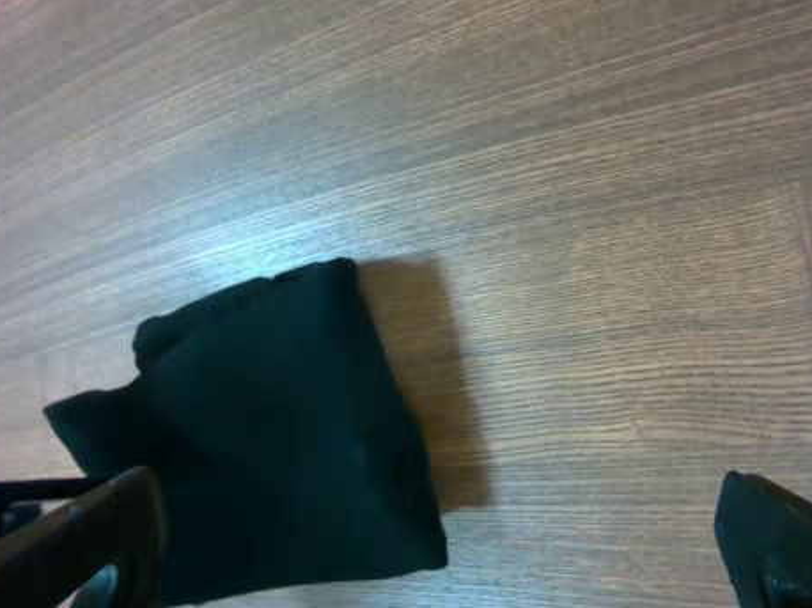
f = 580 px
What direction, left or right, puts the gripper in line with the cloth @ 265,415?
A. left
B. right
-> A
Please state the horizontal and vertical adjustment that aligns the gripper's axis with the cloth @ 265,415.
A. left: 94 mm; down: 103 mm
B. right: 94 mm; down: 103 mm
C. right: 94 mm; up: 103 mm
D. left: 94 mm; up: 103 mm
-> A
